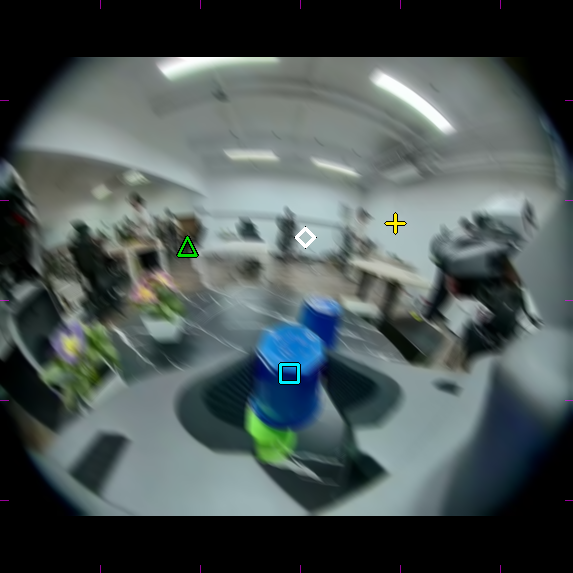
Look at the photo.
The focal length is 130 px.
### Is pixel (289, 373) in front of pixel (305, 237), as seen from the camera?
yes

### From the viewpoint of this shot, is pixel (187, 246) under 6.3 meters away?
yes

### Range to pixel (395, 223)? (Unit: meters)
approximately 2.99 meters

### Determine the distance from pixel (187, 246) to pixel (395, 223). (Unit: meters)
approximately 6.36 meters

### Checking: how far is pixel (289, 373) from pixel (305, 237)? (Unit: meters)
approximately 4.90 meters

